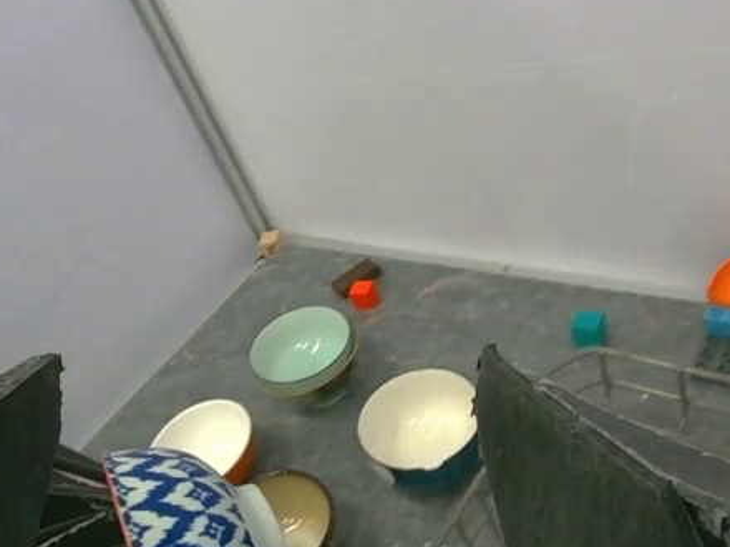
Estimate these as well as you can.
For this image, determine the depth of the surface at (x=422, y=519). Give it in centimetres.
61.8 cm

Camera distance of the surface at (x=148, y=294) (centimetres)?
97.7 cm

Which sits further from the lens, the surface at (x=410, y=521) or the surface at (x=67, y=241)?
the surface at (x=67, y=241)

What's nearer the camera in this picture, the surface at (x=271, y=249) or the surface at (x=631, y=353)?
the surface at (x=631, y=353)

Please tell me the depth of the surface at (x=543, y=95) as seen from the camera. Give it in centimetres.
69.3 cm

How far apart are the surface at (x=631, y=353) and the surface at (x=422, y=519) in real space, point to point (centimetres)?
23.5 cm

